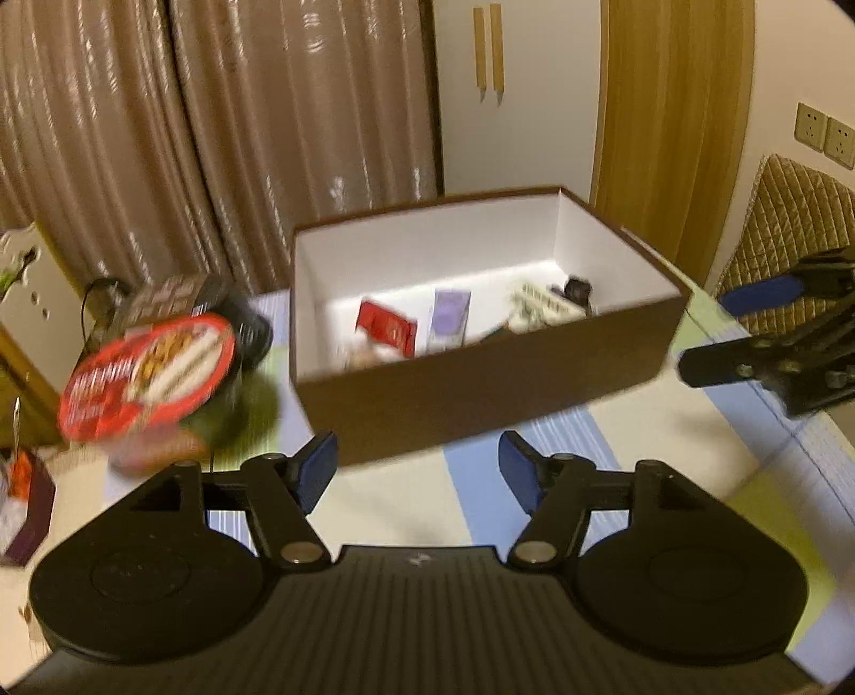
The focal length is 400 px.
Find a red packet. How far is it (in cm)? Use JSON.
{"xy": [384, 326], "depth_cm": 42.4}
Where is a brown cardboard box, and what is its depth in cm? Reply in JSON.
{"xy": [485, 242], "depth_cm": 49.4}
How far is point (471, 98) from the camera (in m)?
0.935
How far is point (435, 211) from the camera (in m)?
0.450
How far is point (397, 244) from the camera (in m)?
0.466
